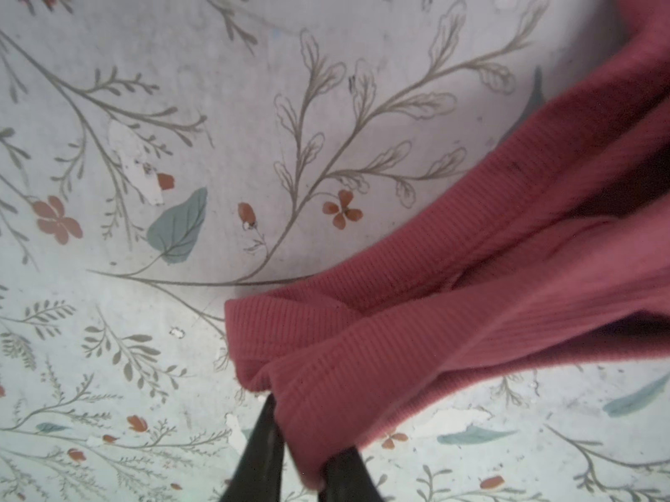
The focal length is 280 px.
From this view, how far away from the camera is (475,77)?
7.9 centimetres

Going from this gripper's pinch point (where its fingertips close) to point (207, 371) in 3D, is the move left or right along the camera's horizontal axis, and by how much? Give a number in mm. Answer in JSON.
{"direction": "left", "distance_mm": 46}

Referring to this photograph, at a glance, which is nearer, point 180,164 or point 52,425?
point 180,164

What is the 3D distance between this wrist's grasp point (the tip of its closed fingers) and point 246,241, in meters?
0.06

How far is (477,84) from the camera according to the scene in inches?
3.15

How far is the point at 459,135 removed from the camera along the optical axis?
0.278 ft

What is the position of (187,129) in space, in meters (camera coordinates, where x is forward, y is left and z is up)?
(0.085, 0.047, 0.036)

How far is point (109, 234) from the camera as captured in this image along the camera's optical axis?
0.324 feet

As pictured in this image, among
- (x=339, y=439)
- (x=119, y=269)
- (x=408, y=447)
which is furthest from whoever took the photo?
(x=408, y=447)

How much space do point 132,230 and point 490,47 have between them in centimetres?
12.5

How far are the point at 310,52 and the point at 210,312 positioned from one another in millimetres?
93

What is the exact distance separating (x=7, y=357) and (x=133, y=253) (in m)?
0.10

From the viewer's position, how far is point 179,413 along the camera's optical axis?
0.13m

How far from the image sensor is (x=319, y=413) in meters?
0.07

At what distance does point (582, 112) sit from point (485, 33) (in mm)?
31

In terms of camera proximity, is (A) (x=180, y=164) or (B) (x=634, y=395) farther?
(B) (x=634, y=395)

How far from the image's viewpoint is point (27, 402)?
0.450 ft

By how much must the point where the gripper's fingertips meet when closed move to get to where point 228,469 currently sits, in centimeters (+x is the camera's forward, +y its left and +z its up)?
(5.3, 4.6, -6.0)

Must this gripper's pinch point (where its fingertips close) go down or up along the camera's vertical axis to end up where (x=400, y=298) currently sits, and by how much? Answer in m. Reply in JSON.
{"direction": "up", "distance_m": 0.035}

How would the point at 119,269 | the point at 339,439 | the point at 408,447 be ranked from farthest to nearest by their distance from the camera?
the point at 408,447 → the point at 119,269 → the point at 339,439

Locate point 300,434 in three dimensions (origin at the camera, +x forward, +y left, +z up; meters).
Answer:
(0.072, 0.009, -0.044)

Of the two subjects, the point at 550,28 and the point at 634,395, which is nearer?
the point at 550,28

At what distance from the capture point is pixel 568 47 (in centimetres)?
7.7

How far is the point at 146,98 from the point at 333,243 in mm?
73

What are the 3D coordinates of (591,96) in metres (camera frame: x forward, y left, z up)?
(0.077, -0.063, 0.036)

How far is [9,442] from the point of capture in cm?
15.2

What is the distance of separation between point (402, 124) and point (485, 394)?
103mm
